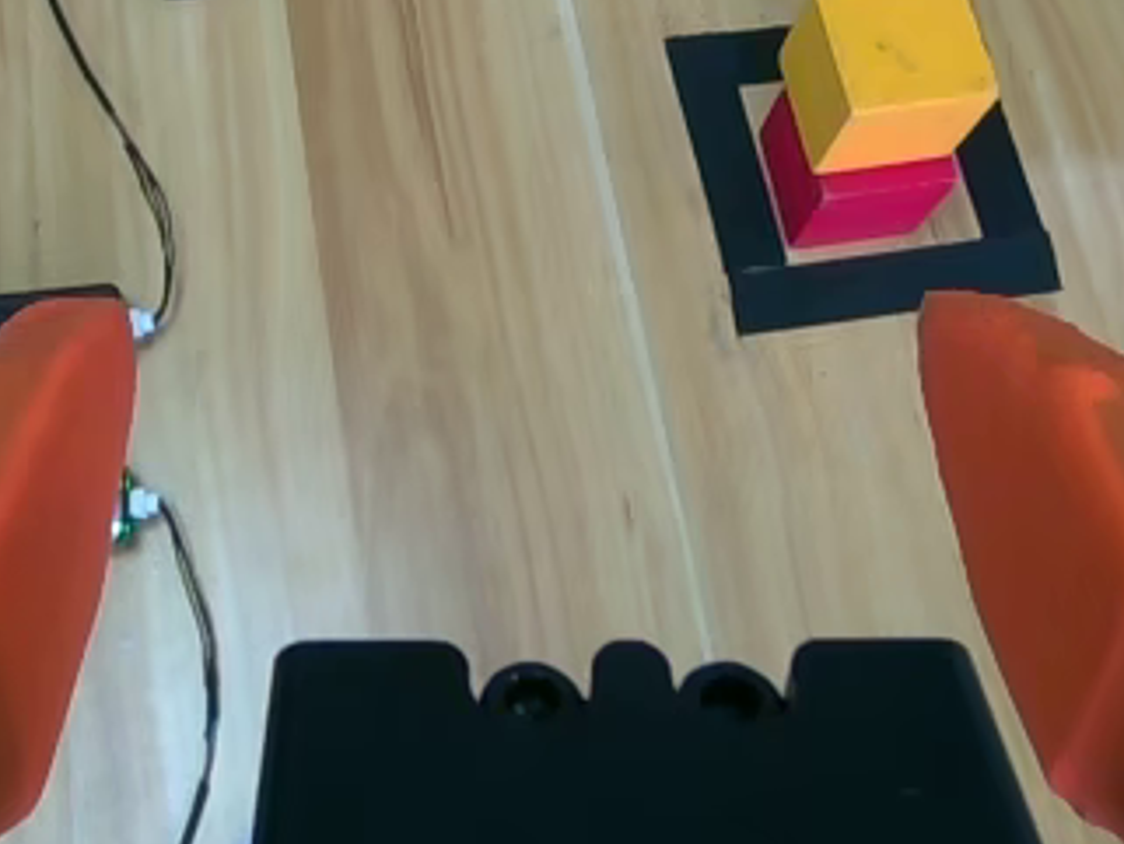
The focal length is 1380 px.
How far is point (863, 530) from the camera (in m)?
0.388
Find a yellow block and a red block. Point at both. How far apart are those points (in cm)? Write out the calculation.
Yellow block: pixel (884, 64), depth ≈ 35.1 cm
Red block: pixel (863, 204), depth ≈ 39.2 cm
Gap in the image plane ≈ 3.5 cm
Depth gap = 39.2 - 35.1 = 4.1 cm
Distance = sqrt(gap in the image plane^2 + depth gap^2) = sqrt(3.5^2 + 4.1^2) = 5.4 cm
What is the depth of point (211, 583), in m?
0.377
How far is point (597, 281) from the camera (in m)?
0.412
